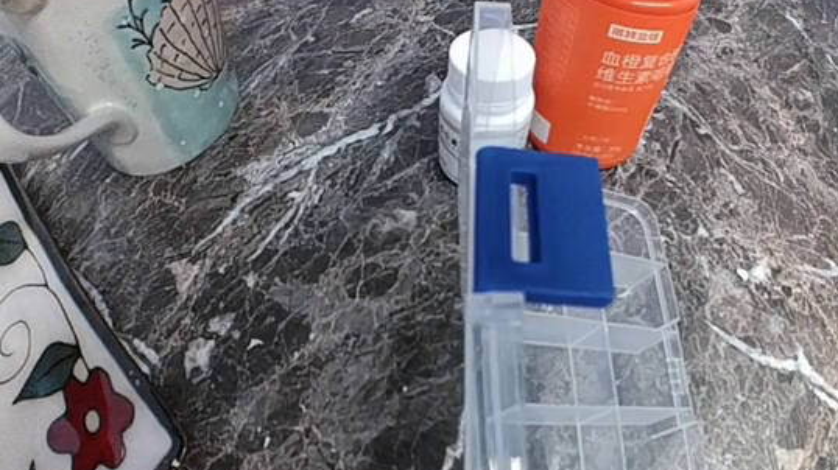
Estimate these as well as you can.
Next, the distance between the blue latch at column 542, row 224 and the orange bottle at column 622, row 42.
Answer:
113 millimetres
Jaw opening for the blue latch?
Answer:
19 millimetres
In terms of depth, which comes first from the camera: the blue latch or the orange bottle?
Answer:
the blue latch
